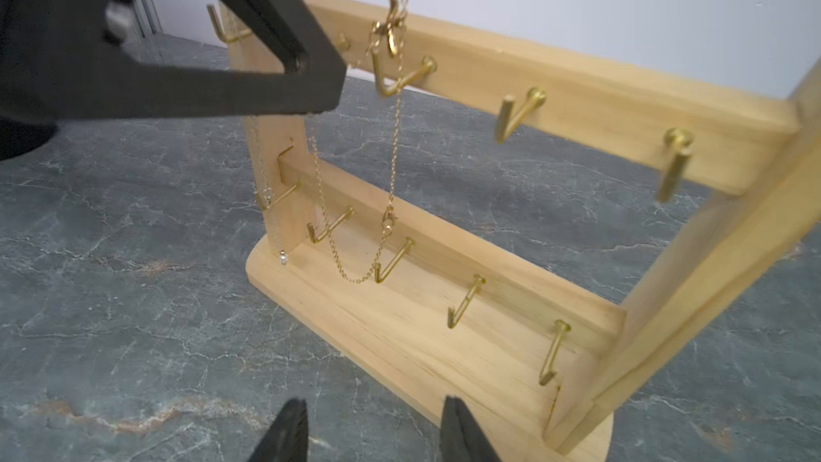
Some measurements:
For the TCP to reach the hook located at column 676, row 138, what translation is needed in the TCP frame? 3.2 inches to the right, 2.3 inches up and 1.4 inches forward
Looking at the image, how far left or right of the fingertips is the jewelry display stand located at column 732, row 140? 3.6 inches to the right
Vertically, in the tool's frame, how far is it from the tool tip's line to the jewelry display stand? 2.4 inches up
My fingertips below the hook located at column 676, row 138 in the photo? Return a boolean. true
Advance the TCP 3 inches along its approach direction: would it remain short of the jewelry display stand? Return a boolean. false
